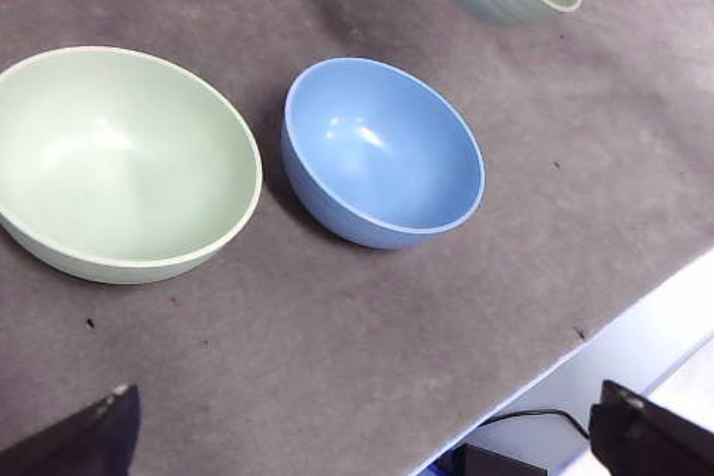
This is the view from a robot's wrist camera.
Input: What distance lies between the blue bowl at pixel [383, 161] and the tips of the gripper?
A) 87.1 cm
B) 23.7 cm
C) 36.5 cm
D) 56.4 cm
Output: C)
